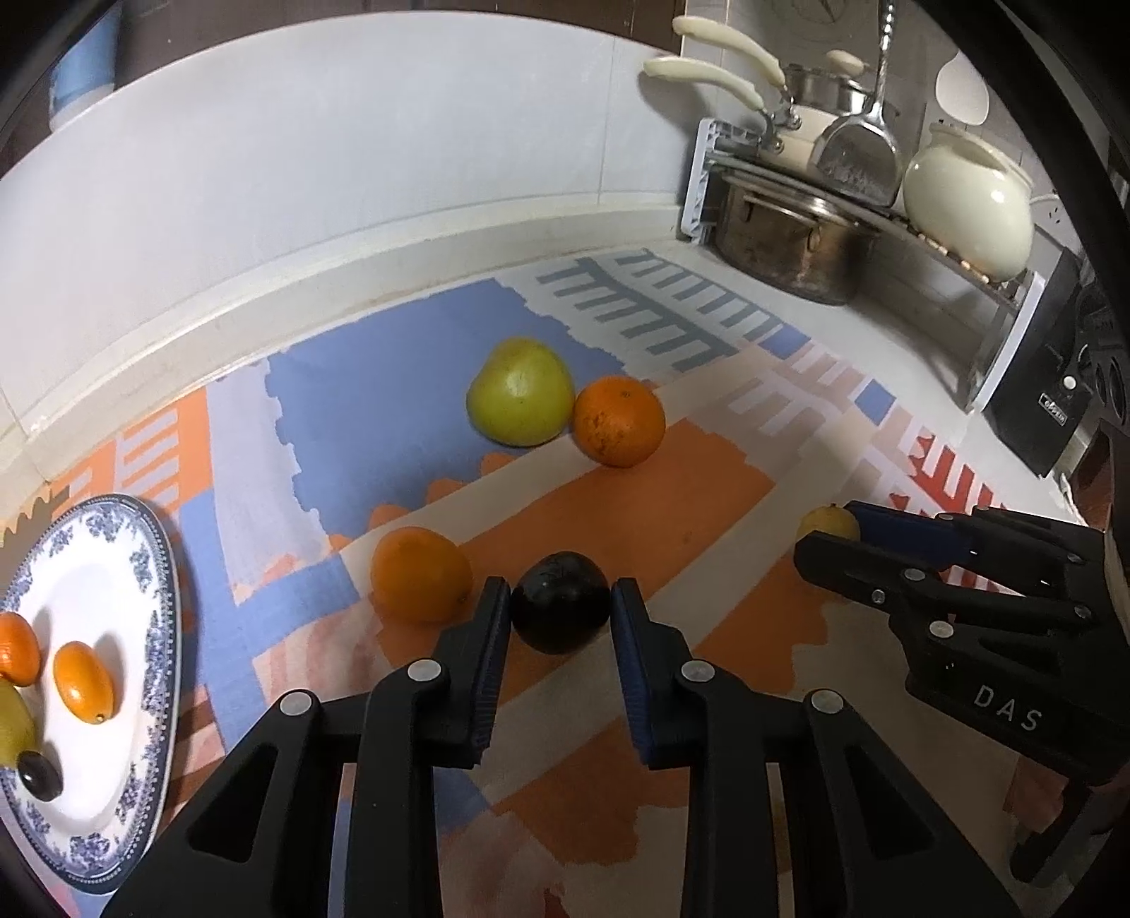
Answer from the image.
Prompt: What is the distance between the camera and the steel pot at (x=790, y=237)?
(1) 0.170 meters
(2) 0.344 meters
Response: 2

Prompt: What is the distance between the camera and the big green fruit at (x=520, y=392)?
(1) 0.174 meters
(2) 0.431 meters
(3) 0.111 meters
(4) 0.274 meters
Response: 1

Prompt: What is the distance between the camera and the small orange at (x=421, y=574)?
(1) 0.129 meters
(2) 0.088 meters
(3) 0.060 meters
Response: 1

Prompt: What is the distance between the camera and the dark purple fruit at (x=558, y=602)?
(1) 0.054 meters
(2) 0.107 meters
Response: 2

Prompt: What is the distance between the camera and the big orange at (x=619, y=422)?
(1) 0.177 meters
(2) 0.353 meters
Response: 1

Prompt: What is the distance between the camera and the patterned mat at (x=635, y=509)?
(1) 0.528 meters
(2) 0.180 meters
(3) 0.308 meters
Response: 2

